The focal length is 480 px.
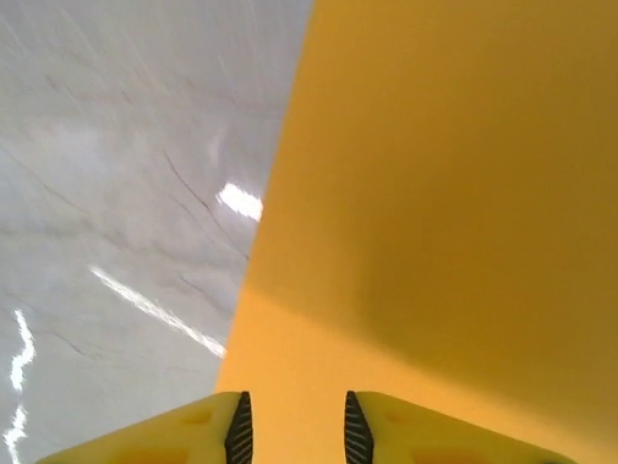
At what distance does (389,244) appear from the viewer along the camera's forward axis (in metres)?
0.095

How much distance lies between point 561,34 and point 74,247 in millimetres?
123

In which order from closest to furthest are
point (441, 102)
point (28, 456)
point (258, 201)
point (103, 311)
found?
1. point (441, 102)
2. point (258, 201)
3. point (103, 311)
4. point (28, 456)

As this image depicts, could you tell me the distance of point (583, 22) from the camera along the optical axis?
0.071 m

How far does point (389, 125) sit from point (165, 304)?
7.5 cm

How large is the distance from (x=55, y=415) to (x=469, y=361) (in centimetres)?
14.8

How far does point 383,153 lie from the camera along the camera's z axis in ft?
0.293

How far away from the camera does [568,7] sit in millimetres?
71

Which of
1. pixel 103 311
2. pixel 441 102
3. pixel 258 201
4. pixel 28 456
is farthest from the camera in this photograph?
pixel 28 456

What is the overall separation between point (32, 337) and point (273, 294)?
0.097 meters

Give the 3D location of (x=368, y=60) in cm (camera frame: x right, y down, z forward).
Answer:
(1.0, -3.0, 8.4)

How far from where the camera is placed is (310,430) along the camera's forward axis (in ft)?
0.402

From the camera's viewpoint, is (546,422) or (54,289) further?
(54,289)

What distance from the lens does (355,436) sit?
0.089m

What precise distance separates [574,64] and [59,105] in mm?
109

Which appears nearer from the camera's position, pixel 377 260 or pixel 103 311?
pixel 377 260

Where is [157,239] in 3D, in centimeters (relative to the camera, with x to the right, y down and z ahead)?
(-3.8, 0.2, 11.8)

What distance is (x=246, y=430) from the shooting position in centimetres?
9.6

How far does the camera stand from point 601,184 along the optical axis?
7.8 cm

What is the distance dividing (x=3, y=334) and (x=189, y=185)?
0.349ft

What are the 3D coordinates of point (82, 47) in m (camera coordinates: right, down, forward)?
(-0.051, -0.041, 0.105)

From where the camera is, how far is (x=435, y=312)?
9.7 centimetres

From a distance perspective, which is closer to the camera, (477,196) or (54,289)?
(477,196)
